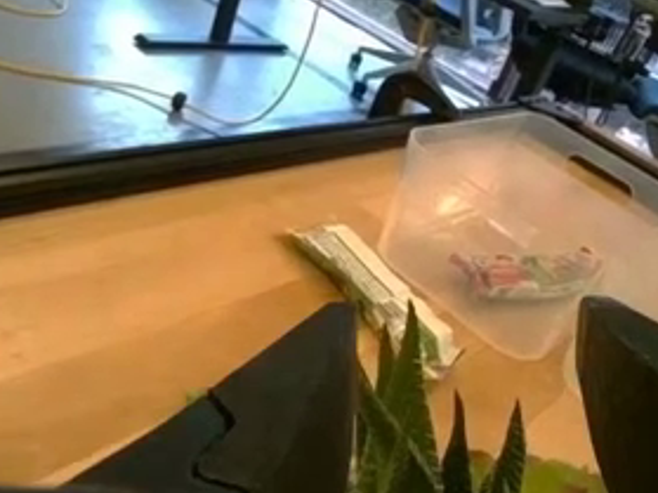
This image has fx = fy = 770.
Q: Estimate the distance from the camera to point (291, 345).
A) 3.5 inches
B) 5.4 inches
C) 2.3 inches
A: A
Q: What's the depth to point (286, 43)?
A) 123.8 inches
B) 195.0 inches
C) 307.3 inches
D) 78.6 inches
A: A
Q: depth from camera for point (67, 178)
A) 16.4 inches
B) 7.8 inches
C) 11.3 inches
A: A
